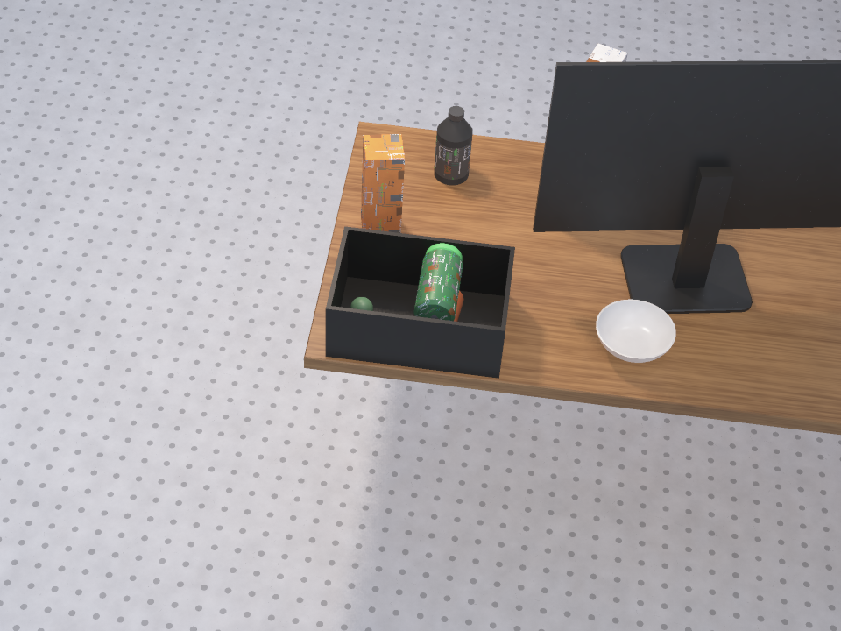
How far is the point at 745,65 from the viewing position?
2.41 metres

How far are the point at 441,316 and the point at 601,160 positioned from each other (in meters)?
0.37

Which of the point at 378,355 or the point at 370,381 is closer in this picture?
the point at 378,355

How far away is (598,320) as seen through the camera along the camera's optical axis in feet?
8.67

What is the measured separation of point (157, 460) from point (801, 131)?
1.54 meters

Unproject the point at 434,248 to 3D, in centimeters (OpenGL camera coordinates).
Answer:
(2.3, 11.5, -261.5)

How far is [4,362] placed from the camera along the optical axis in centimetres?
343.7

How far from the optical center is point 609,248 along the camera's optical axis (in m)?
2.82

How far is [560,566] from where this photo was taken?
3.14 meters

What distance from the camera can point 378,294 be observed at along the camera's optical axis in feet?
8.89

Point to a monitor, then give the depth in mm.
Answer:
(691, 165), 2561 mm

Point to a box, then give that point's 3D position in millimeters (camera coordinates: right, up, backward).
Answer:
(382,182), at (-68, 236, -2697)

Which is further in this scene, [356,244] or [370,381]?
[370,381]

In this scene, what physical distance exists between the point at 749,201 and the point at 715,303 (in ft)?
0.67

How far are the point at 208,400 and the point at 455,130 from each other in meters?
0.94

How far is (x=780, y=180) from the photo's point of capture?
2603 mm

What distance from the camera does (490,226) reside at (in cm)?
284.6

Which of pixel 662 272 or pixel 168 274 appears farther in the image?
pixel 168 274

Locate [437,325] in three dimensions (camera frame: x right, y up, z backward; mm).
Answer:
(28, -17, -2515)
